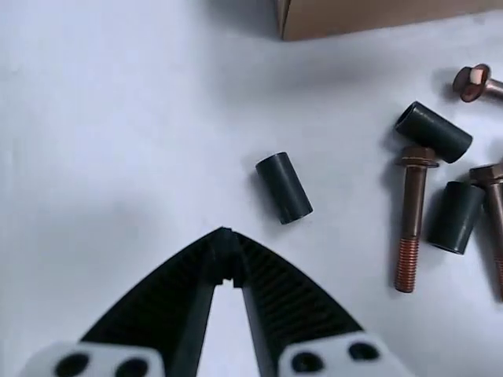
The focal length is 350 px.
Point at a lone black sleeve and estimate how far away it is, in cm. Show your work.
Pixel: (284, 188)
Endpoints: (269, 156), (298, 219)
Span in pixels = √((298 − 269)² + (219 − 156)²) = 69 px
Real span ≈ 3.5 cm
Distance from the camera = focal length × real span / span in pixels = 350 × 3.5 / 69 = 17.8 cm
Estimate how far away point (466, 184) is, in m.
0.181
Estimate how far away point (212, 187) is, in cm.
19.5
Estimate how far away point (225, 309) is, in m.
0.188
